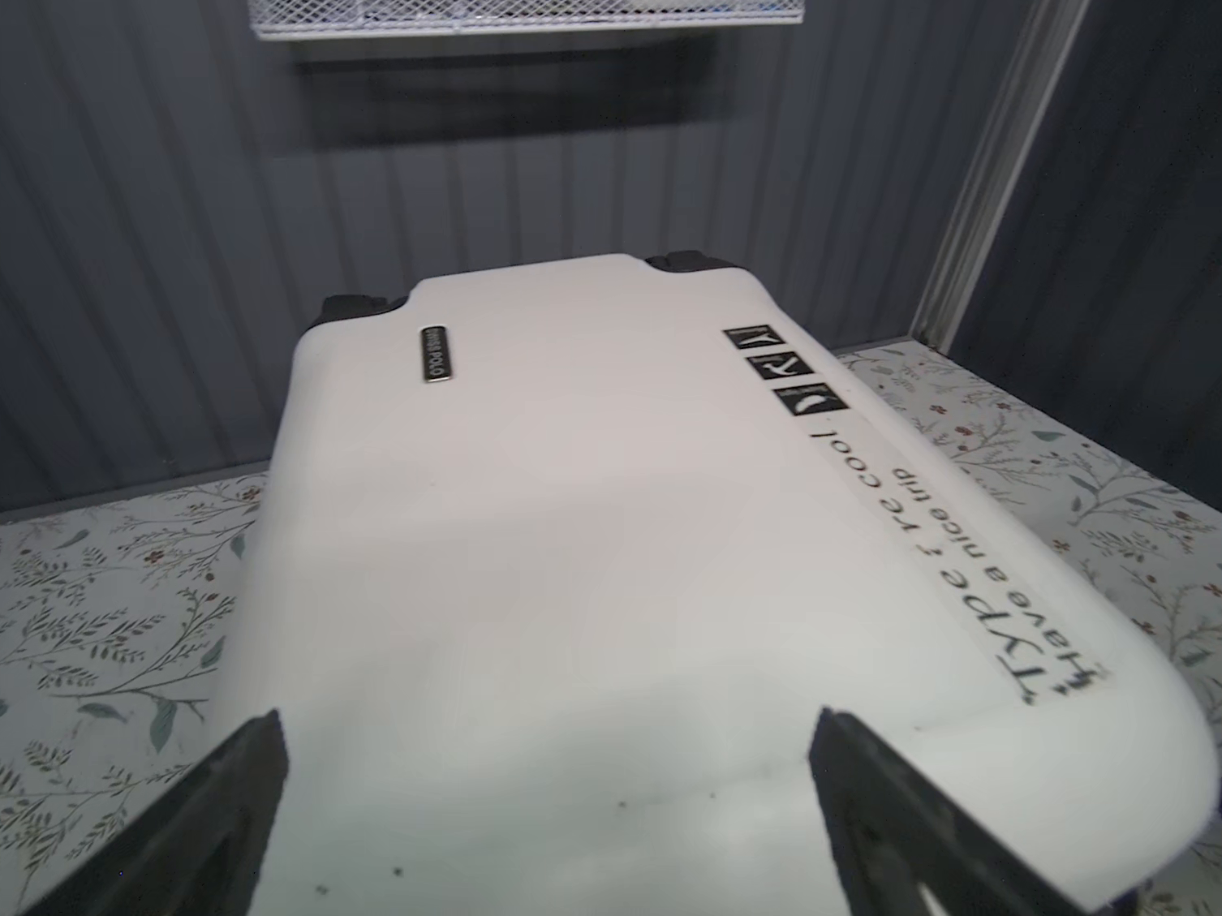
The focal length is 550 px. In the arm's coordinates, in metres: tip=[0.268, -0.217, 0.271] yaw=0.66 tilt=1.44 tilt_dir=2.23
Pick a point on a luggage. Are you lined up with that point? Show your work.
Luggage: at (608, 540)
Where the gripper would land if lowered straight down: (548, 874)
Error right in the image ~ 0.023 m
Error up in the image ~ 0.090 m
Image right, in the arm's axes = (cos(yaw), sin(yaw)) = (cos(0.66), sin(0.66)) = (0.790, 0.613)
Image up, in the arm's axes = (-sin(yaw), cos(yaw)) = (-0.613, 0.790)
Move = error right * image right + error up * image up = 0.023 * (0.790, 0.613) + 0.090 * (-0.613, 0.790) = (-0.037, 0.085) m
New position = tip + move = (0.268, -0.217) + (-0.037, 0.085) = (0.231, -0.132) m
Length of the move = sqrt((-0.037)**2 + 0.085**2) = 0.093 m
Lined up (within 0.02 m)? 0.093 >= 0.02, so no
